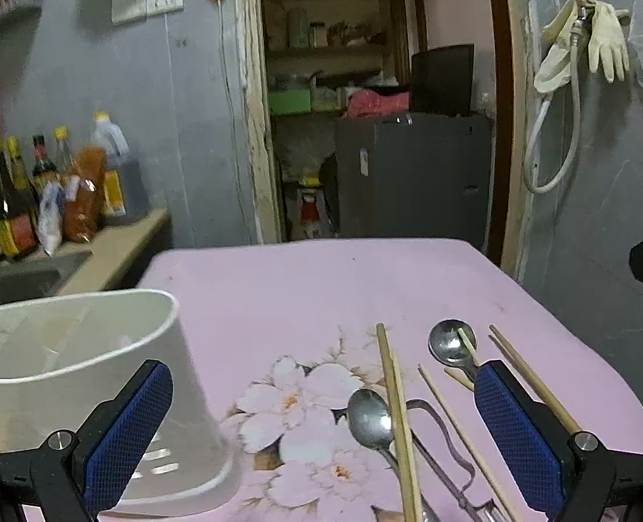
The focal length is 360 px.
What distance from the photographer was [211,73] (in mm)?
677

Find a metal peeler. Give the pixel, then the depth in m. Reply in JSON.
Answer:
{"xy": [452, 462], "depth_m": 0.197}

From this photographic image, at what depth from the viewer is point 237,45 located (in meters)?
0.662

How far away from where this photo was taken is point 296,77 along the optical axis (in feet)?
5.846

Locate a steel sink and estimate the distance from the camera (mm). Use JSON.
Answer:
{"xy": [14, 281], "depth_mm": 521}

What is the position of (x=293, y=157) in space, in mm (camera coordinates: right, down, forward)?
(-165, -607, 2033)

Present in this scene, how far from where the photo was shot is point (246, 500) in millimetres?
181

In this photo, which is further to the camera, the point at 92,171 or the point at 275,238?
the point at 275,238

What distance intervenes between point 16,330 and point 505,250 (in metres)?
1.144

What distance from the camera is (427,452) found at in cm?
20.8

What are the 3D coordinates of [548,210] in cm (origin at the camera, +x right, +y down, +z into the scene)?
(66.7, -14.8, 89.6)

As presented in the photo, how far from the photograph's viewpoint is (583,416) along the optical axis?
0.660 ft

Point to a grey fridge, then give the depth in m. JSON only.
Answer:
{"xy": [411, 176], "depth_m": 1.219}

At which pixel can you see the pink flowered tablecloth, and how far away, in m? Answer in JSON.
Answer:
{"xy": [289, 288], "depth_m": 0.409}

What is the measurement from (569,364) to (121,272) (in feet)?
1.969

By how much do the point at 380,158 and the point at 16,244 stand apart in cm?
109.4

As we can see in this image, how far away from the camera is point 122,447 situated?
0.071 metres

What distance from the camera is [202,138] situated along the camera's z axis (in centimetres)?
73.4

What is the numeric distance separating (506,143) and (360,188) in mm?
594

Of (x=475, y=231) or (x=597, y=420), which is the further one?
(x=475, y=231)

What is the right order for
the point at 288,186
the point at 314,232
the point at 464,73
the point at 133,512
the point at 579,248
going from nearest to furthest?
the point at 133,512, the point at 579,248, the point at 464,73, the point at 314,232, the point at 288,186

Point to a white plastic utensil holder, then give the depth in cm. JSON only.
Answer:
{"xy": [84, 381], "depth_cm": 12.1}
